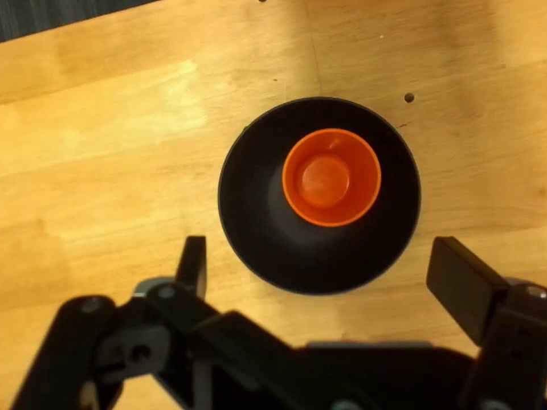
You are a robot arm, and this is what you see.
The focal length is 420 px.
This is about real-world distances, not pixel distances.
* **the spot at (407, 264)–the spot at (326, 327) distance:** 10 centimetres
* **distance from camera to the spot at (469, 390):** 7 centimetres
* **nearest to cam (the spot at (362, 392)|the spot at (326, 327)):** the spot at (362, 392)
